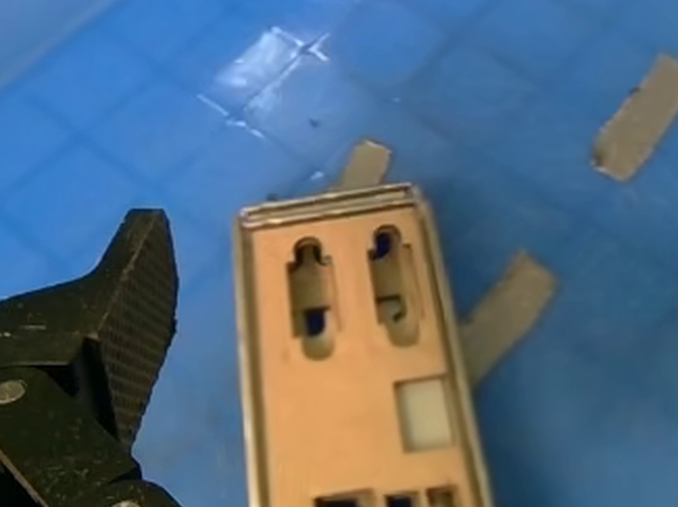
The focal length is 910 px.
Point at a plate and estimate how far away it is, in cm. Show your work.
Pixel: (368, 432)
Opposite edges: (243, 410), (468, 386)
Size in pixels = √((468 − 243)² + (410 − 386)²) = 226 px
Actual size ≈ 4.9 cm
Depth = focal length × actual size / size in pixels = 910 × 4.9 / 226 = 19.7 cm
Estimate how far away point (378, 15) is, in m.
0.29
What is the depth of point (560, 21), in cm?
28.5
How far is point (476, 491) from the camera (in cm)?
18.7
